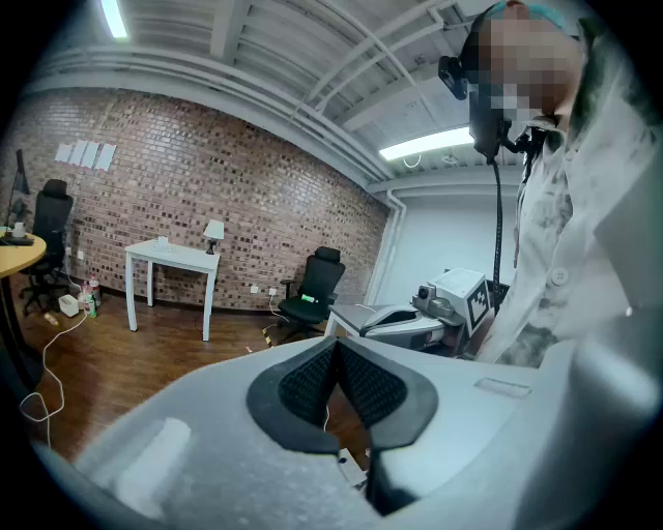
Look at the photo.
Q: The spot at (x=456, y=260) and the spot at (x=332, y=285): distance?
1) 10.0 feet
2) 6.0 feet
A: 2) 6.0 feet
Q: Say the depth of the spot at (x=261, y=290).
1) 10.0 feet
2) 6.4 feet
A: 2) 6.4 feet
Q: Find the distance between the spot at (x=262, y=270) and the camera.
1) 6.2 feet
2) 9.0 feet
3) 18.7 feet
4) 12.9 feet
A: 1) 6.2 feet
